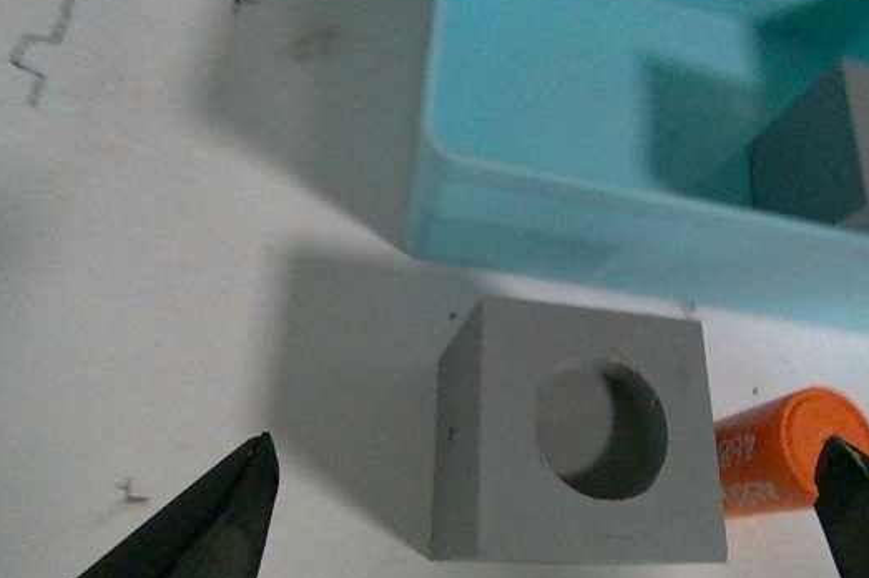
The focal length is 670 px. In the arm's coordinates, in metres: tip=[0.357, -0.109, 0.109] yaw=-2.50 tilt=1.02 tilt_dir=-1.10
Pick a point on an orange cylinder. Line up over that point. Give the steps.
Orange cylinder: at (770, 444)
Where the gripper would land: (355, 565)
Gap right in the image ≈ 0.143 m
Gap up in the image ≈ 0.041 m
Image right, in the arm's axes = (cos(yaw), sin(yaw)) = (cos(-2.50), sin(-2.50)) = (-0.801, -0.598)
Image up, in the arm's axes = (-sin(yaw), cos(yaw)) = (0.598, -0.801)
Move = gap right · image right + gap up · image up = 0.143 · (-0.801, -0.598) + 0.041 · (0.598, -0.801) = (-0.090, -0.118) m
Goal = tip + move = (0.357, -0.109) + (-0.090, -0.118) = (0.267, -0.227) m
Length of the move = √((-0.090)² + (-0.118)²) = 0.148 m
Lined up before the move (within 0.02 m)? 0.148 ≥ 0.02, so no
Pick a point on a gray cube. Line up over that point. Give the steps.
Gray cube: at (534, 485)
Where the gripper would land: (355, 565)
Gap right in the image ≈ 0.043 m
Gap up in the image ≈ 0.018 m
Image right, in the arm's axes = (cos(yaw), sin(yaw)) = (cos(-2.50), sin(-2.50)) = (-0.801, -0.598)
Image up, in the arm's axes = (-sin(yaw), cos(yaw)) = (0.598, -0.801)
Move = gap right · image right + gap up · image up = 0.043 · (-0.801, -0.598) + 0.018 · (0.598, -0.801) = (-0.024, -0.040) m
Goal = tip + move = (0.357, -0.109) + (-0.024, -0.040) = (0.333, -0.149) m
Length of the move = √((-0.024)² + (-0.040)²) = 0.047 m
Lined up before the move (within 0.02 m)? 0.047 ≥ 0.02, so no
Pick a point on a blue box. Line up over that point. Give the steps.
Blue box: at (623, 37)
Where the gripper would land: (355, 565)
Gap right in the image ≈ 0.136 m
Gap up in the image ≈ 0.314 m
Image right, in the arm's axes = (cos(yaw), sin(yaw)) = (cos(-2.50), sin(-2.50)) = (-0.801, -0.598)
Image up, in the arm's axes = (-sin(yaw), cos(yaw)) = (0.598, -0.801)
Move = gap right · image right + gap up · image up = 0.136 · (-0.801, -0.598) + 0.314 · (0.598, -0.801) = (0.079, -0.333) m
Goal = tip + move = (0.357, -0.109) + (0.079, -0.333) = (0.436, -0.442) m
Length of the move = √(0.079² + (-0.333)²) = 0.342 m
Lined up before the move (within 0.02 m)? 0.342 ≥ 0.02, so no
